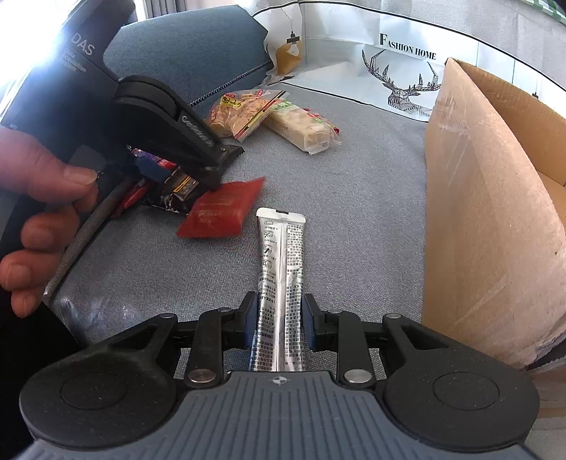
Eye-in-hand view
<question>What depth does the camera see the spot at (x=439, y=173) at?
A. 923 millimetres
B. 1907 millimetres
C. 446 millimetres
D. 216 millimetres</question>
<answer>D.</answer>
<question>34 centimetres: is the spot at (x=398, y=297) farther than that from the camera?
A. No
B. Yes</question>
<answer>A.</answer>
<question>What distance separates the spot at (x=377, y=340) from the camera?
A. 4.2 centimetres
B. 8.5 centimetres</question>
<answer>B.</answer>
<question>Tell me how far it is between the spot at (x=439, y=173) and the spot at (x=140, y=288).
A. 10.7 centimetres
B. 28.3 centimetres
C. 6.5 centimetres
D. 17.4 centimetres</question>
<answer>B.</answer>
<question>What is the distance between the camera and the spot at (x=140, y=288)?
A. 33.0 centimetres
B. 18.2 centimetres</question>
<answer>B.</answer>
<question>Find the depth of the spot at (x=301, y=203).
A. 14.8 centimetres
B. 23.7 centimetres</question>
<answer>B.</answer>
